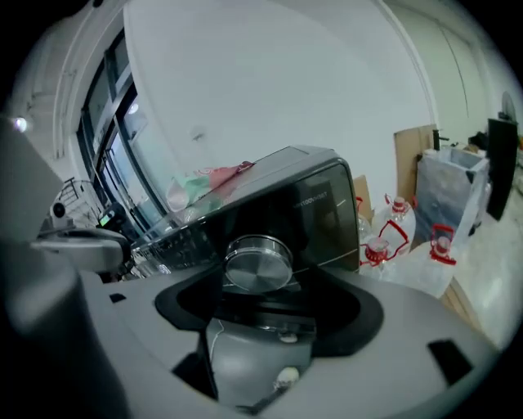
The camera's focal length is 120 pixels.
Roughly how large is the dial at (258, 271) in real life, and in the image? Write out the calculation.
Physical size ≈ 4.8 cm
Edges: (257, 294), (260, 234)
Size in the image = sqrt((260 - 257)^2 + (294 - 234)^2) = 60 px
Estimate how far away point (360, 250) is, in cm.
33.6
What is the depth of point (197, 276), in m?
0.049
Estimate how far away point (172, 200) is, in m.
0.273
